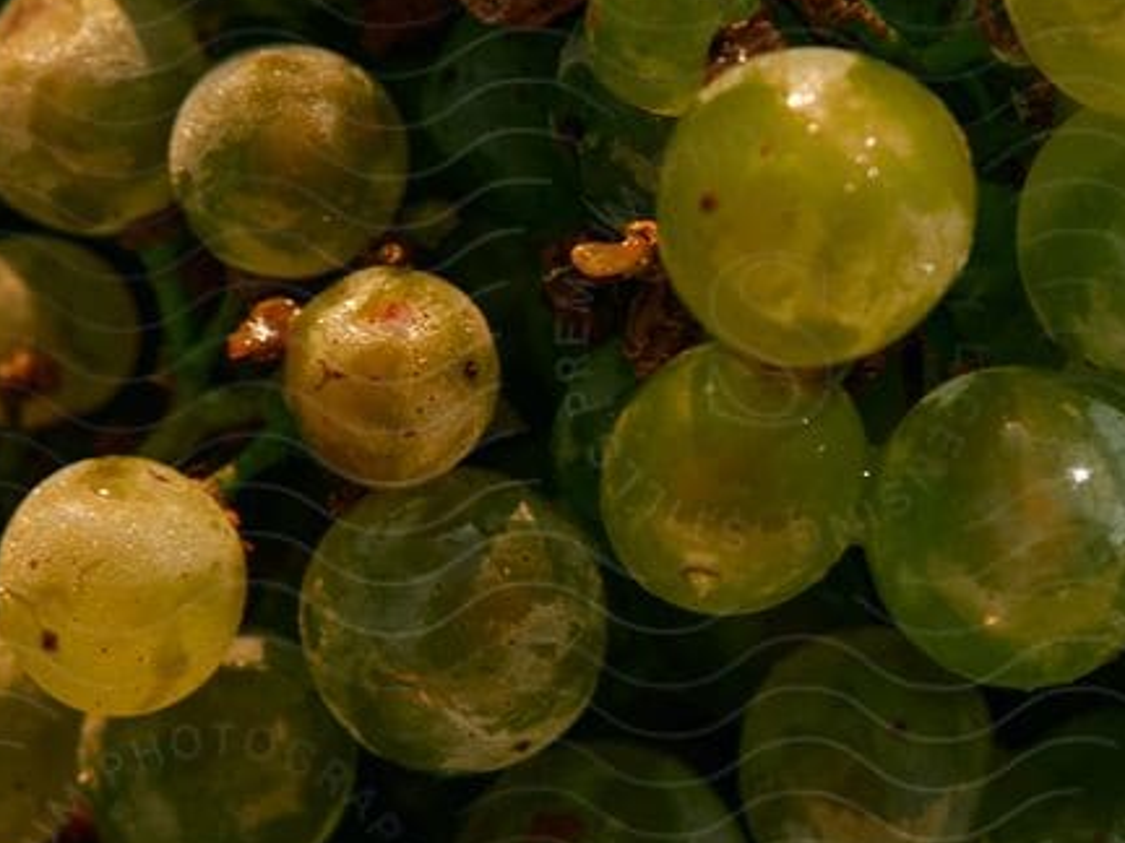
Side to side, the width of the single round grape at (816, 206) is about 0.5 inches.
